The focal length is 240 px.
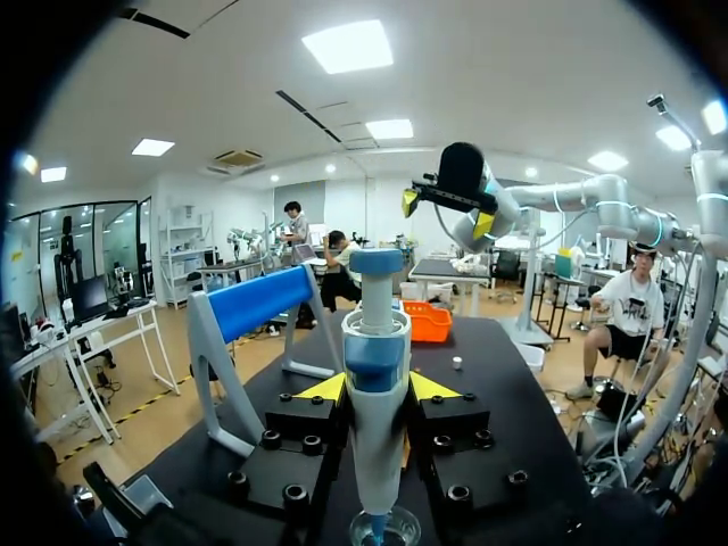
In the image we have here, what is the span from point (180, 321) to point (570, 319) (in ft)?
19.52

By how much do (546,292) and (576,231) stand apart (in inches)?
86.13

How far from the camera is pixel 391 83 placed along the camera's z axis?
175.1 cm

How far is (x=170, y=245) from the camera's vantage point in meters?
3.13

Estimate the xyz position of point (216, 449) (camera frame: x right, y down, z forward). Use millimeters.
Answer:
(-270, 280, 269)

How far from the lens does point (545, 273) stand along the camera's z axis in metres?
2.36

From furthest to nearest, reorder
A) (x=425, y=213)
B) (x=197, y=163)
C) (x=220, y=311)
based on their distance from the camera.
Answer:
(x=425, y=213) → (x=197, y=163) → (x=220, y=311)

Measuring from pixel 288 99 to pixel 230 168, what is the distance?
9.129 feet

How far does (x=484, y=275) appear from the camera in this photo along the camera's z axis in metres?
2.03

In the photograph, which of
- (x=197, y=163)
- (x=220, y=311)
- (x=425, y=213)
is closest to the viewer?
(x=220, y=311)

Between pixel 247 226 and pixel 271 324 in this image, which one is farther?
pixel 247 226

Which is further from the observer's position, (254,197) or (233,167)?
(254,197)

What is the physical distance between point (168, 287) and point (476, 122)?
5528 mm

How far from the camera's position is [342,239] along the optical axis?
280.6cm

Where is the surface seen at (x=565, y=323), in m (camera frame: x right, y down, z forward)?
(2.756, 0.561, 2.680)

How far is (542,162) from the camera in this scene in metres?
3.10

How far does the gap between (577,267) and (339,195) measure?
5402 millimetres

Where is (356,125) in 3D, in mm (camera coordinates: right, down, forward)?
(-266, -2182, 2780)

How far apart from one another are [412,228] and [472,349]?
4914mm

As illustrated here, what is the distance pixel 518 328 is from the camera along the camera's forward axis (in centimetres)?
240.2

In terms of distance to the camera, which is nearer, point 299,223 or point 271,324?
point 271,324

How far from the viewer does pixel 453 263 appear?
96.94 inches

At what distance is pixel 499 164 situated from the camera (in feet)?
12.36
